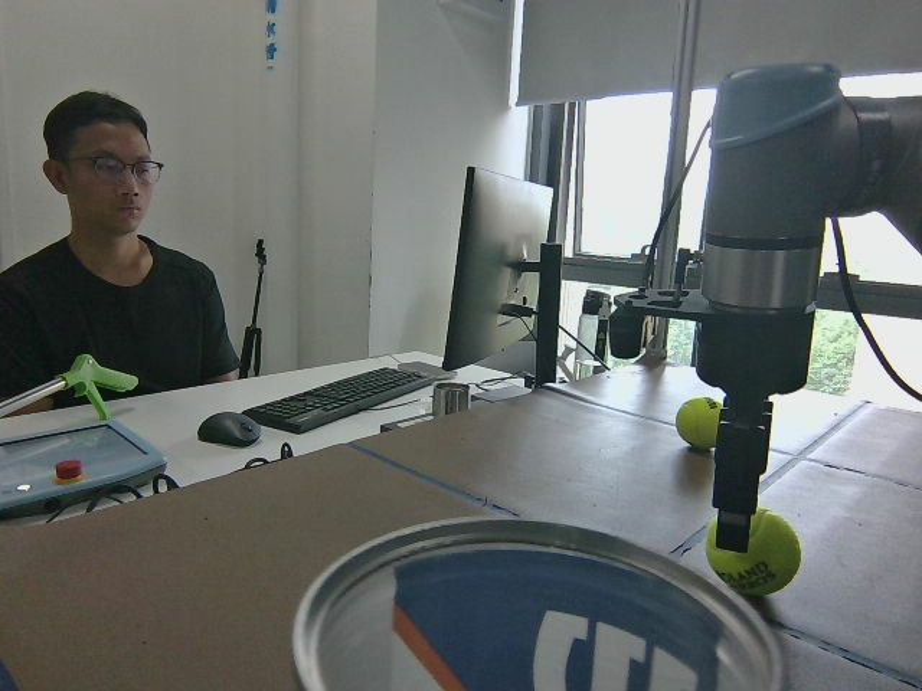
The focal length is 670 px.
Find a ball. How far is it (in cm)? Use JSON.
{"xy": [764, 569], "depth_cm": 48.6}
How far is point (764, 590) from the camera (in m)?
0.49
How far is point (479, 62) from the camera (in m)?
2.62
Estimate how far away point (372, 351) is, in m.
2.47
